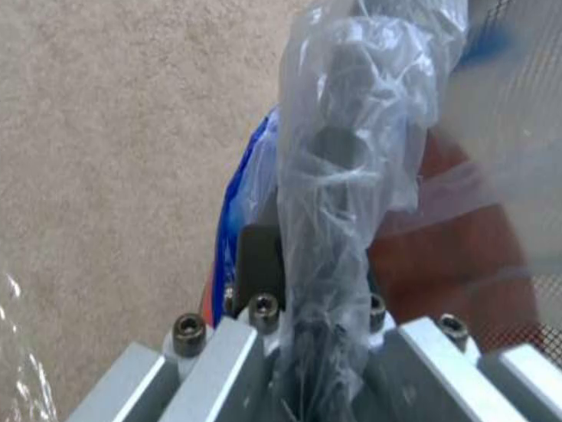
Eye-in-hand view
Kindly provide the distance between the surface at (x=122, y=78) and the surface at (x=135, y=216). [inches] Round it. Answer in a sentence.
As the crow flies, the surface at (x=122, y=78) to the surface at (x=135, y=216) is 5 inches.
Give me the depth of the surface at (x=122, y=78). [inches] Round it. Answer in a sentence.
From the lens, the surface at (x=122, y=78) is about 18 inches away.
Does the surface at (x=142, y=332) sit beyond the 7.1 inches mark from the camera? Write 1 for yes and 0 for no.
1
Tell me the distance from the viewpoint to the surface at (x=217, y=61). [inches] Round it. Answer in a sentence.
In camera coordinates, the surface at (x=217, y=61) has a depth of 20 inches.
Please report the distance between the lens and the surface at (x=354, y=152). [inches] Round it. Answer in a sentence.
The surface at (x=354, y=152) sits 4 inches from the camera.
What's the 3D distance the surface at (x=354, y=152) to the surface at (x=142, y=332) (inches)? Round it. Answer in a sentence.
distance from the surface at (x=354, y=152) to the surface at (x=142, y=332) is roughly 14 inches
